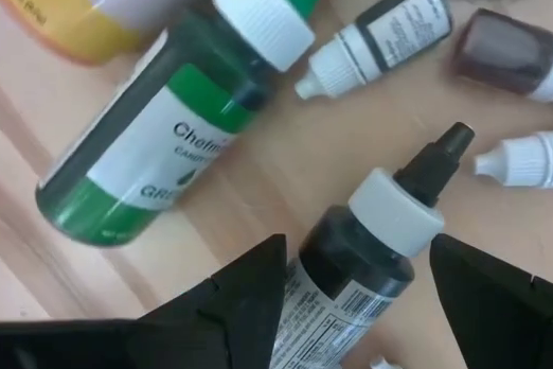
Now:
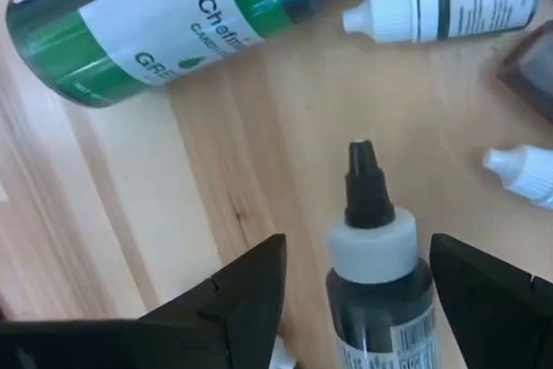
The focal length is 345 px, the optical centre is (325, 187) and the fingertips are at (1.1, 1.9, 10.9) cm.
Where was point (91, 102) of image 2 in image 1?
[119, 241]
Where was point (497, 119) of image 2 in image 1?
[472, 113]
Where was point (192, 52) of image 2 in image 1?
[184, 169]
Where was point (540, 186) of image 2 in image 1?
[533, 172]
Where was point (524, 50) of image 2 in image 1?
[464, 40]
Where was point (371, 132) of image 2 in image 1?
[362, 169]
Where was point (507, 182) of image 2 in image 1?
[503, 180]
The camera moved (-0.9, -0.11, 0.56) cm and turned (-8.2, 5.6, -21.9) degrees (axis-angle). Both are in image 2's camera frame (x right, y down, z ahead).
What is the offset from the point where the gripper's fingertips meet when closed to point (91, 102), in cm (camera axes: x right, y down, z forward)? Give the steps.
In image 1: (119, 241)
Lens distortion: small
Without the rotation = (119, 241) rotated by (8.2, -5.6, 21.9) degrees = (74, 101)
Shift in x = 74 - 91 = -17 px
Pixels from centre = 74 - 325 = -251 px
Depth = (focal length * move right - pixels from centre * move ahead) / shift = (345 * (-0.9) - (-251) * 0.56) / (-17) = (-310.5 - (-140.56)) / (-17) = -169.94 / (-17) = 10.0 cm
Right of the camera = (x - centre x) * depth / focal length = (91 - 325) * 10.0 / 345 = -6.8 cm
Down from the camera = (y - centre y) * depth / focal length = (102 - 187) * 10.0 / 345 = -2.5 cm
From the fingertips = (right, down, depth) - fingertips = (-6.8, -2.5, 10.0) - (1.1, 1.9, 10.9) = (-7.9, -4.4, -0.9) cm
Would closing now pinch that exact spot? no
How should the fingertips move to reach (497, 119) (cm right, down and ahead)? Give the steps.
In image 1: (472, 113)
Lens distortion: small
Without the rotation = (472, 113) rotated by (8.2, -5.6, 21.9) degrees = (464, 119)
Shift in x = 464 - 497 = -33 px
Pixels from centre = 464 - 325 = 139 px
Depth = (focal length * move right - pixels from centre * move ahead) / shift = (345 * (-0.9) - 139 * 0.56) / (-33) = (-310.5 - 77.84) / (-33) = -388.34 / (-33) = 11.8 cm
Right of the camera = (x - centre x) * depth / focal length = (497 - 325) * 11.8 / 345 = 5.9 cm
Down from the camera = (y - centre y) * depth / focal length = (119 - 187) * 11.8 / 345 = -2.3 cm
From the fingertips = (right, down, depth) - fingertips = (5.9, -2.3, 11.8) - (1.1, 1.9, 10.9) = (4.8, -4.2, 0.9) cm
Would closing now pinch that exact spot? no
